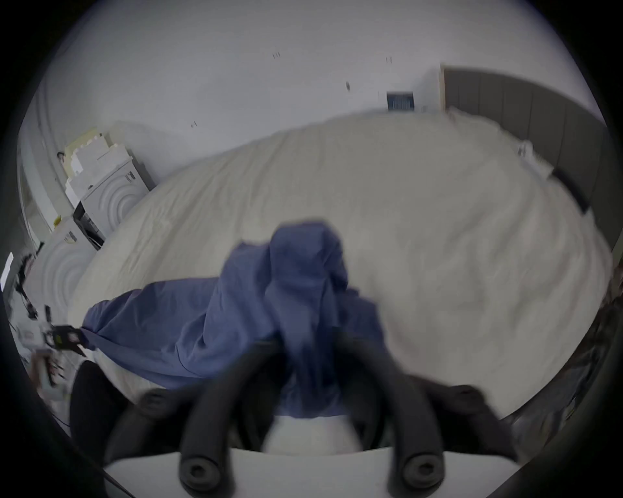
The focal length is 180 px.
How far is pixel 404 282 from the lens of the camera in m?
0.18

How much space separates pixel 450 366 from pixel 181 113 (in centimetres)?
156.4

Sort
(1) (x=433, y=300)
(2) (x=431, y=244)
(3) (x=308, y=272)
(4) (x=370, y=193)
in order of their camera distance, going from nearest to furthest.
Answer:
(3) (x=308, y=272) < (1) (x=433, y=300) < (2) (x=431, y=244) < (4) (x=370, y=193)

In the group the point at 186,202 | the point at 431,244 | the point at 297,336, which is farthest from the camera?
the point at 186,202

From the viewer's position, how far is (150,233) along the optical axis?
16.55 inches

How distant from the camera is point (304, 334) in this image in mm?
93

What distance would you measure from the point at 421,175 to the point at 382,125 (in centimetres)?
40.9

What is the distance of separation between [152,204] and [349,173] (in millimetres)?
868

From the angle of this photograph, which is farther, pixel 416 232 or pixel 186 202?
pixel 186 202

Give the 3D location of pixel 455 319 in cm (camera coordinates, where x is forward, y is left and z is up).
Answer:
(13.8, -14.1, -6.9)

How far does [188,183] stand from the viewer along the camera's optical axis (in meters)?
0.63

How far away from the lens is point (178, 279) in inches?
10.21

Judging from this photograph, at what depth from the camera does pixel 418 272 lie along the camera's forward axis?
18.3 cm

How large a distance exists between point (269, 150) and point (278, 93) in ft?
1.87

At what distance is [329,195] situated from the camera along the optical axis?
31.1 centimetres

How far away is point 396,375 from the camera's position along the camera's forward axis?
5.6 centimetres

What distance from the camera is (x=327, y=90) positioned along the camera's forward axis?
0.79 metres

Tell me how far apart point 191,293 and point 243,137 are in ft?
3.62

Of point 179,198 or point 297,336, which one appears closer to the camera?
point 297,336

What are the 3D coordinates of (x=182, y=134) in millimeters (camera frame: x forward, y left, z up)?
(901, 889, 792)

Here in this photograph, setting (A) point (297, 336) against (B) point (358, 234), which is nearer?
(A) point (297, 336)

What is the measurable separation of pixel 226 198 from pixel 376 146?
0.40 metres

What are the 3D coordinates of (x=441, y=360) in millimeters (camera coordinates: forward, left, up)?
(119, -117, -100)
